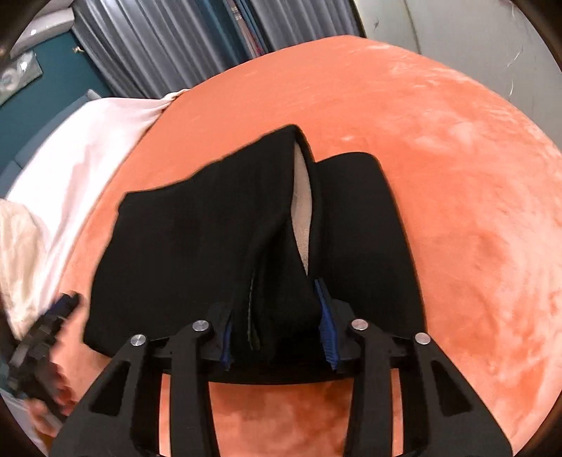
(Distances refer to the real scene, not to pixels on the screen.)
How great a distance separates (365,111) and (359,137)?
7.3 cm

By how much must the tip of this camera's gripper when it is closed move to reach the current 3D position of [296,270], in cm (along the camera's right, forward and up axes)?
(0.9, -1.1, 1.4)

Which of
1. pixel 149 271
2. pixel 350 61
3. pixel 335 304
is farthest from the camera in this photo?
pixel 350 61

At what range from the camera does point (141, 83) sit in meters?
1.391

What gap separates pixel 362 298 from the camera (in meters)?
0.120

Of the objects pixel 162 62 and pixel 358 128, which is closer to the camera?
pixel 358 128

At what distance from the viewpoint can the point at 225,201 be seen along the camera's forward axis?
0.190 meters

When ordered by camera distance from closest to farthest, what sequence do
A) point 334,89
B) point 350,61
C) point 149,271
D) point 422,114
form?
point 149,271
point 422,114
point 334,89
point 350,61

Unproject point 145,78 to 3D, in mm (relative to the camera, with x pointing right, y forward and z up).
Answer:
(-1248, 1355, 1405)

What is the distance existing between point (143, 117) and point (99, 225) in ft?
2.495

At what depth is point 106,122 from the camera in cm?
64.3

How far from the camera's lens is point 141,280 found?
0.630 feet

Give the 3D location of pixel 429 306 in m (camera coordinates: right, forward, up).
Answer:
(0.098, 0.110, -0.050)

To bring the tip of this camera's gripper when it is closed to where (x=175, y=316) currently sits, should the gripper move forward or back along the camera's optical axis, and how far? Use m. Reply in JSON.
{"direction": "forward", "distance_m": 0.027}

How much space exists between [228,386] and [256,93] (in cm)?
59.0

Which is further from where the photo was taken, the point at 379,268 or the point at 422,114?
the point at 422,114

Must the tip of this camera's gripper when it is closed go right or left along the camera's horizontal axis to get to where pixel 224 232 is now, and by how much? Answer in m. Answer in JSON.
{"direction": "left", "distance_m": 0.046}

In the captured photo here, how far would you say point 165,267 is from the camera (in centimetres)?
18.7

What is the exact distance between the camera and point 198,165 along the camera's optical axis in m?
0.339

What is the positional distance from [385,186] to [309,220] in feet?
0.251

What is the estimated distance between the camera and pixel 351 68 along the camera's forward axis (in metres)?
0.409

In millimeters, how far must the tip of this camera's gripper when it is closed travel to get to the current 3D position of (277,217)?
47

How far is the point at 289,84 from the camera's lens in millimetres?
448

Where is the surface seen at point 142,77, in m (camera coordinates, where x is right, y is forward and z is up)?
(-1.279, 1.334, 1.420)

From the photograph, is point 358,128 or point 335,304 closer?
point 335,304

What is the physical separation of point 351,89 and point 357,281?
0.367 meters

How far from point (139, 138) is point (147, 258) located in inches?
34.83
